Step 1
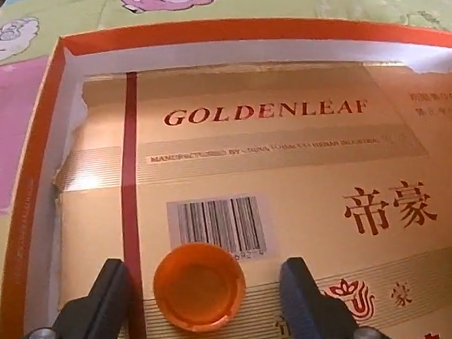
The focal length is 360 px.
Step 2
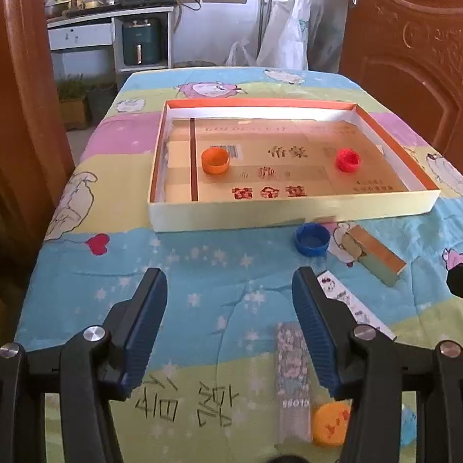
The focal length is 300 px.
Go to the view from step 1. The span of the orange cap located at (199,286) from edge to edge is 3 centimeters.
